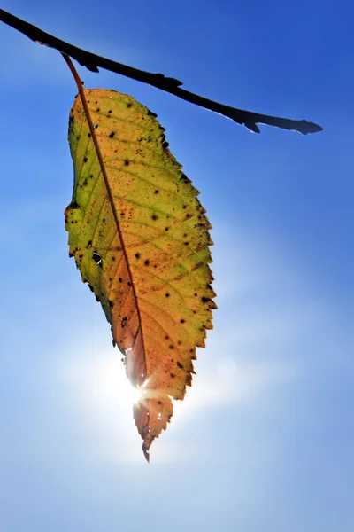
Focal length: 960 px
Prompt: How distant is the leaf stem at pixel (108, 193) from the spot at (133, 157)? Use cm. Return JSON.
Response: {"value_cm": 1.1}

Prompt: So how far away from us is the leaf stem at pixel (108, 193) in this picture? Use cm. Return JSON.
Response: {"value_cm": 23.1}

Prompt: Estimate the camera's range to the spot at (133, 157). Use cm. Return JSON.
Response: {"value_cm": 22.8}

Prompt: Depth of the spot at (126, 280) from the viewer? Use cm. Return JSON.
Response: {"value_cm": 23.1}

Prompt: what is distance of the spot at (162, 277) to the camera
Use cm. Return JSON.
Response: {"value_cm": 22.7}

Prompt: Report the depth value at the spot at (157, 306). Use cm. Return JSON.
Response: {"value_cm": 22.7}

Prompt: In the actual world, the spot at (157, 306) is how far from the spot at (162, 277)? Use cm. Return JSON.
Response: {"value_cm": 0.7}

